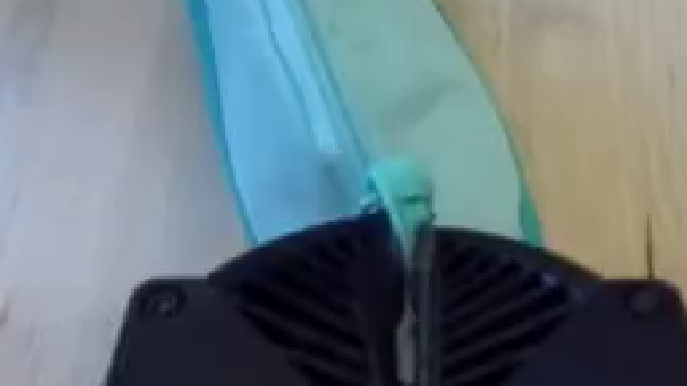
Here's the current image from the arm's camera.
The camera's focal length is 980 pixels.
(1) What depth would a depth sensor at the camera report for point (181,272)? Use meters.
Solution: 0.332
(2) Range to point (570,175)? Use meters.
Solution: 0.324
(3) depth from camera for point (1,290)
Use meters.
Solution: 0.342
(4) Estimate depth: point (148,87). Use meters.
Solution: 0.375
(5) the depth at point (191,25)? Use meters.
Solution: 0.381
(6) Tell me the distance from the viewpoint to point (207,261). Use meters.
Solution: 0.332
